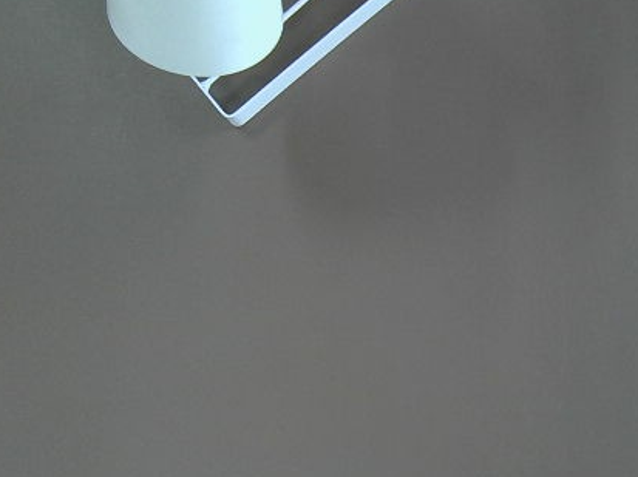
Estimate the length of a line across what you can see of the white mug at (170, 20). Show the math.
Physical size ≈ 6.9 cm
Endpoints: (110, 20), (281, 20)
Size in pixels = 281 - 110 = 171 px
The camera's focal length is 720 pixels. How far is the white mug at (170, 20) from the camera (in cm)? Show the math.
Distance from the camera = focal length · physical size / size in pixels = 720 · 6.9 / 171 = 29.1 cm
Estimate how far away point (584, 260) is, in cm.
38.5
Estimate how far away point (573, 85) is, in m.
0.392
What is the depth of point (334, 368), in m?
0.394
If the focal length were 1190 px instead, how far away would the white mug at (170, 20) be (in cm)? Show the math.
Distance from the camera = focal length · physical size / size in pixels = 1190 · 6.9 / 171 = 48.0 cm
